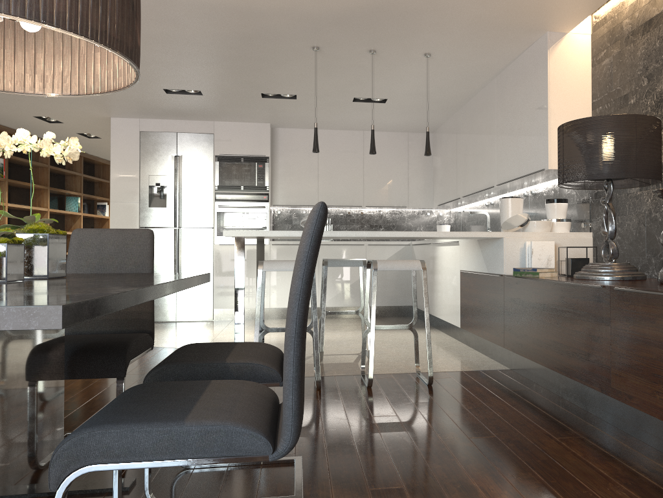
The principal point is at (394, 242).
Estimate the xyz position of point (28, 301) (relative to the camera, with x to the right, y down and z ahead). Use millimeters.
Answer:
(-643, 103, 1002)

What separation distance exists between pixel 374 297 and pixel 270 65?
2.58m

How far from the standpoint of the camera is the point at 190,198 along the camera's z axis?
23.2 feet

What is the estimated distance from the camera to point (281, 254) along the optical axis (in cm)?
726

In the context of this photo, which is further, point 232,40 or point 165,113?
point 165,113

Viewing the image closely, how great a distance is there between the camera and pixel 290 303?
127 cm

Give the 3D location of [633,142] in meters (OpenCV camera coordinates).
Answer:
(1.34, -0.56, 3.18)

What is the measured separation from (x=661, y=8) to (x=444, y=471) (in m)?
3.01

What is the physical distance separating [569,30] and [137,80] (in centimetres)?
338

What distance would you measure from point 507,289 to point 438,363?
2.65 ft

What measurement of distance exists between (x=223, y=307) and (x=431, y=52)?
4183mm

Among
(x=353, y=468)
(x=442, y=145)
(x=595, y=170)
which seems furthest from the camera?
(x=442, y=145)

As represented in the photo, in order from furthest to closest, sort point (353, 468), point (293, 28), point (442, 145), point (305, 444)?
point (442, 145) > point (293, 28) > point (305, 444) > point (353, 468)

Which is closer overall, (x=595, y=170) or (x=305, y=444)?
(x=305, y=444)

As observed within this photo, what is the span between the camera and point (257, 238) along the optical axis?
4.33 meters

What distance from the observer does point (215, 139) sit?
7.15 metres

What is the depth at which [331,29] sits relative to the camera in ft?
13.8

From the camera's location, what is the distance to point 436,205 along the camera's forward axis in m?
7.66

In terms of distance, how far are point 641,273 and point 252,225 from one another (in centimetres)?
507

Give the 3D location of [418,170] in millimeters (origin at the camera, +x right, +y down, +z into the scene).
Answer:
(337, -1004, 7831)

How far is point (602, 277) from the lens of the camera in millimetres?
3280

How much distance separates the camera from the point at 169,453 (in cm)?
119

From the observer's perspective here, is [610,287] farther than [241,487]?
Yes
